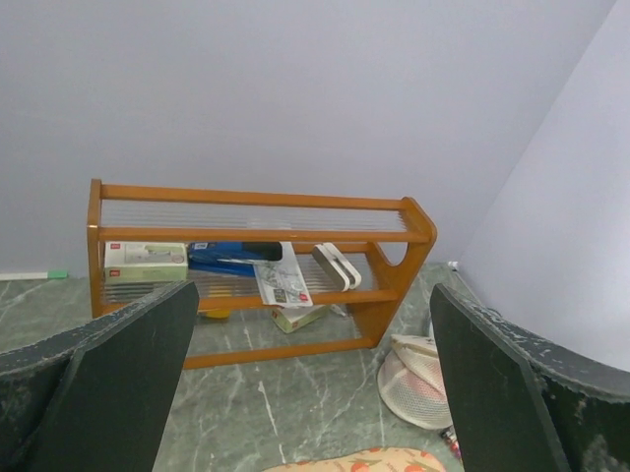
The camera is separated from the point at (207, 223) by 23.4 inches.
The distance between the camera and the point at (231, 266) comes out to 27.2 inches.
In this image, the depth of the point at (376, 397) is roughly 29.9 inches.
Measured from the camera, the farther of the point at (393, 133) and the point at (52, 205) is the point at (393, 133).
